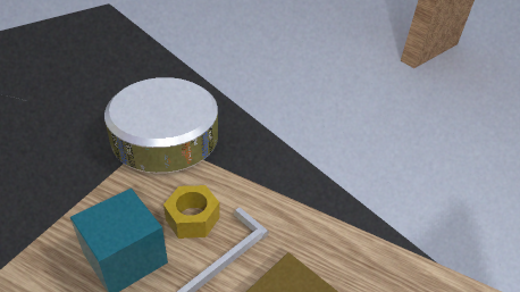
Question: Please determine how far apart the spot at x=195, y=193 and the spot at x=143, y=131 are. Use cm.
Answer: 6 centimetres.

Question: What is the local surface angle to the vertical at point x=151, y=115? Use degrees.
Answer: 90°.

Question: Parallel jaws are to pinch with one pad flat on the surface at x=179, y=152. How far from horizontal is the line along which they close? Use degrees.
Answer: 0°.

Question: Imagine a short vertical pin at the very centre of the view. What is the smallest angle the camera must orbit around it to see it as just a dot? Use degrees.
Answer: 47°.

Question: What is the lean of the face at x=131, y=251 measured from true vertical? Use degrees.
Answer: 1°.

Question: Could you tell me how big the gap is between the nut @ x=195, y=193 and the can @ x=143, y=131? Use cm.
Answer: 3 centimetres.

